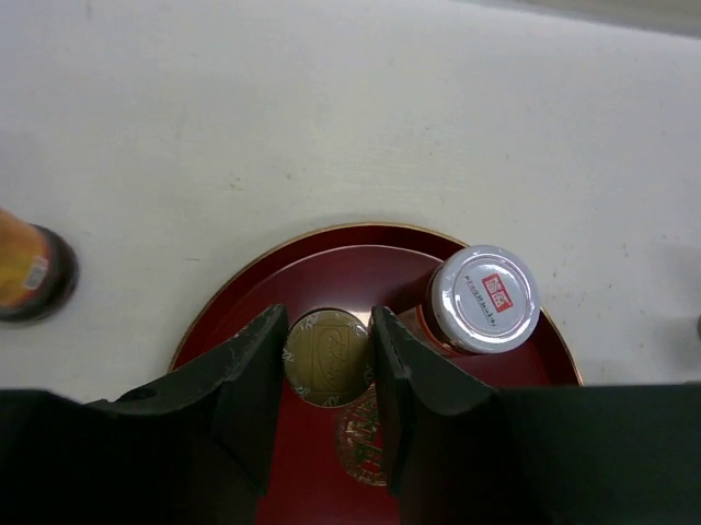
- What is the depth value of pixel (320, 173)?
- That's 0.346 meters.
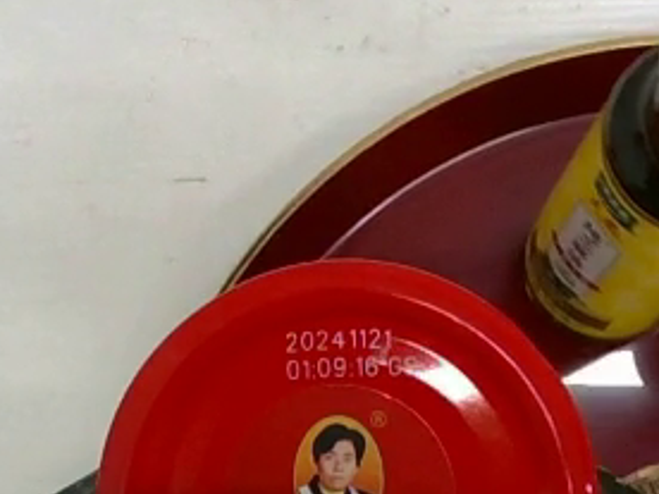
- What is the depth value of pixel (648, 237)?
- That's 0.175 meters.
